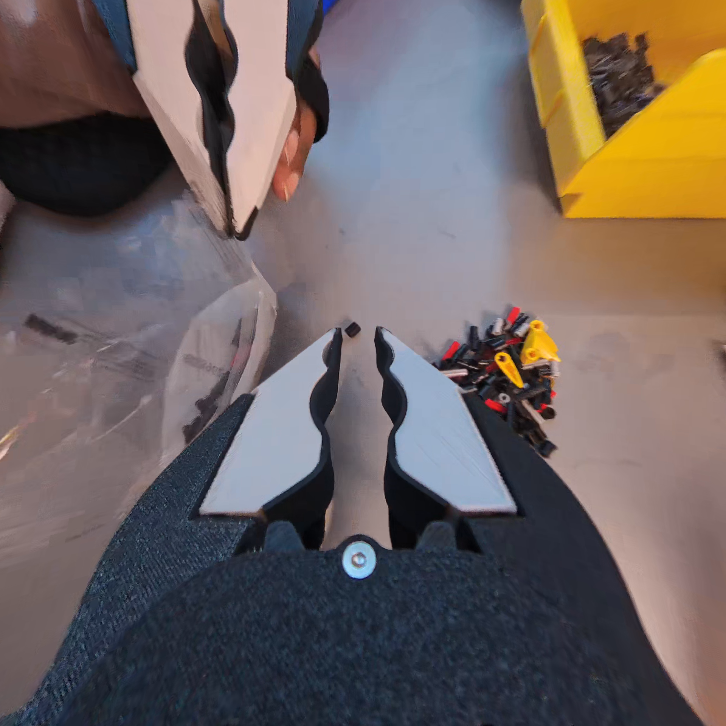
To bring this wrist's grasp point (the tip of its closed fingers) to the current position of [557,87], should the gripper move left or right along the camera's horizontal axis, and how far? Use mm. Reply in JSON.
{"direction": "right", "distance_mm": 127}

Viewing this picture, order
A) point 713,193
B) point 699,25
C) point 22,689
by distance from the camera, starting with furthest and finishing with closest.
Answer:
point 699,25
point 713,193
point 22,689

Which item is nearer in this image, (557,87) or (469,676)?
(469,676)

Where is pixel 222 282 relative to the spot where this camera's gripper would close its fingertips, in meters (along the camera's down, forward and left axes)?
(-0.041, 0.058, 0.097)

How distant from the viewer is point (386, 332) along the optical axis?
0.132 meters

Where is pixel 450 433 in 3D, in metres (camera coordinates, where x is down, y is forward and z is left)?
(0.019, 0.081, -0.023)

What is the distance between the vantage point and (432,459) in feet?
0.242

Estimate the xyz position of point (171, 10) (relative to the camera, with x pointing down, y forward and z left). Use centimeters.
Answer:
(-13.7, 11.8, 7.4)

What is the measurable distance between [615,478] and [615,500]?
12mm

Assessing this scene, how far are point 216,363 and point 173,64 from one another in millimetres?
136

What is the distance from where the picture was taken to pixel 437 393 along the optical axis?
0.095m

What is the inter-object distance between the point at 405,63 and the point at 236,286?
0.867 feet

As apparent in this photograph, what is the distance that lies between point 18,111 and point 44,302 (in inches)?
5.58

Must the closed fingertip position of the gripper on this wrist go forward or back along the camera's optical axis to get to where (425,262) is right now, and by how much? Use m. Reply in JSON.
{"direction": "forward", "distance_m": 0.062}

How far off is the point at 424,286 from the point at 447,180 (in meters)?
0.095

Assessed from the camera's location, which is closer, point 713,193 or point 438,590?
point 438,590

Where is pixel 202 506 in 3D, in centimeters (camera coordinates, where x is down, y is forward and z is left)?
(3.0, 6.4, 3.3)

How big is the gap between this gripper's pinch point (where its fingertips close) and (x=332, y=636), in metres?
0.122

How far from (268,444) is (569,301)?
0.697 ft

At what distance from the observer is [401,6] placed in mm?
301

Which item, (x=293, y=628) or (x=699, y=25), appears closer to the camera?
(x=293, y=628)

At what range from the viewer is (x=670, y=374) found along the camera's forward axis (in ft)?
0.607

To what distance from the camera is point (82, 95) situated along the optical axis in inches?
8.33

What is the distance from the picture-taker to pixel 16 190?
0.227 metres

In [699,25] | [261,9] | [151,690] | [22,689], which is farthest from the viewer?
[699,25]

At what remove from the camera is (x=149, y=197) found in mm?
240

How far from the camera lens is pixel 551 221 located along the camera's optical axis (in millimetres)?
221
